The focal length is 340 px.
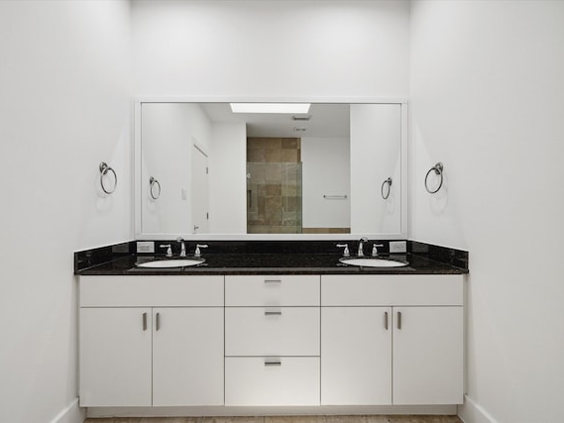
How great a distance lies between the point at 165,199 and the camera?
2497mm

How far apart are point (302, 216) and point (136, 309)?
1.26 metres

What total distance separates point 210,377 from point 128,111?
1.87 metres

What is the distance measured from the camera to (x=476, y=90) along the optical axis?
181 centimetres

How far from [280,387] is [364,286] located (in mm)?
725

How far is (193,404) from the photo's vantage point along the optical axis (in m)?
1.87

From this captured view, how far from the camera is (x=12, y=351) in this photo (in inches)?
54.6

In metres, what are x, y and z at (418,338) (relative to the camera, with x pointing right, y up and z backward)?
(0.75, -0.70, -1.92)

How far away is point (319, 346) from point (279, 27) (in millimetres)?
2181

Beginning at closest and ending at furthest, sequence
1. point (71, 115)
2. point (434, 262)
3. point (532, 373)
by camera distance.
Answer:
point (532, 373)
point (71, 115)
point (434, 262)

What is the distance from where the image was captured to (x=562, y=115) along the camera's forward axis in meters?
1.33

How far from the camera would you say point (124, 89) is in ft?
7.74

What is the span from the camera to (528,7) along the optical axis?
148 cm

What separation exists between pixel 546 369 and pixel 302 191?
1.63m

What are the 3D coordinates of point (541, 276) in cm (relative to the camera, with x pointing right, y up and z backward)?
(105, -27, -142)

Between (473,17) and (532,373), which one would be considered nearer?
(532,373)

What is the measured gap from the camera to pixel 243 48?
8.18ft

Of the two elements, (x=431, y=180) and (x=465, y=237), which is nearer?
(x=465, y=237)

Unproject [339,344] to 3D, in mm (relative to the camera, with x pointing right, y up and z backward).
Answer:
(316, -732, -1906)

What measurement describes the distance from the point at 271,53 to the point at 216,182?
1.02 metres

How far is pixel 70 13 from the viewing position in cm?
176

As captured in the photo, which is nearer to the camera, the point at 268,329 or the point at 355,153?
the point at 268,329

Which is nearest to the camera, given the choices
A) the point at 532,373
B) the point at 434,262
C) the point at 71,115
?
the point at 532,373
